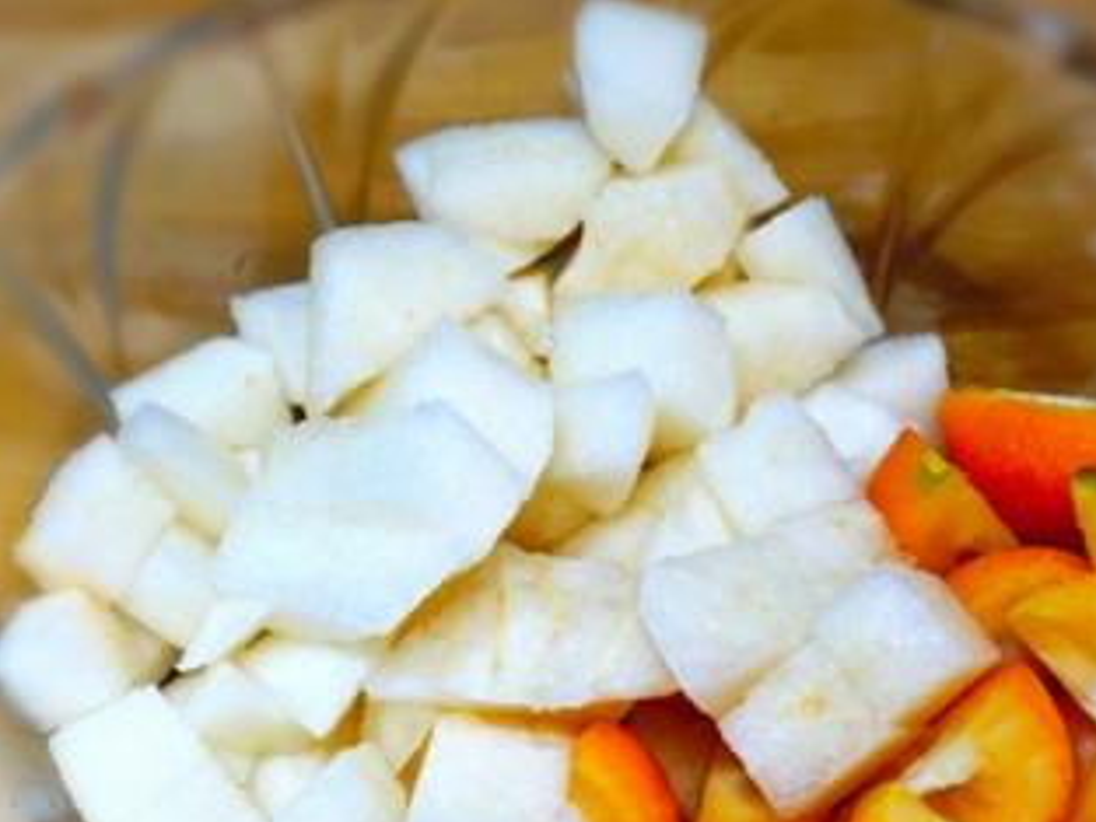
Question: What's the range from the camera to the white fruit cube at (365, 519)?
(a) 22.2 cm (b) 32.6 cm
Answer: (b)

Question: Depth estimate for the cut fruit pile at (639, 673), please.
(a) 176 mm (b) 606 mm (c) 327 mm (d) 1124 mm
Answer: (c)

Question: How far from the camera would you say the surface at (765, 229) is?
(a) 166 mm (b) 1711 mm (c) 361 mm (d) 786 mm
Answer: (c)

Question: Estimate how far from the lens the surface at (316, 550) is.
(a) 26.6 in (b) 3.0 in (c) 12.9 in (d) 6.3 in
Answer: (c)

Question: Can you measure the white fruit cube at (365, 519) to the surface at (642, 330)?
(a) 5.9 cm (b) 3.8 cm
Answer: (b)

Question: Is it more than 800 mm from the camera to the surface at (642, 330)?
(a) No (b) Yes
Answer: (a)

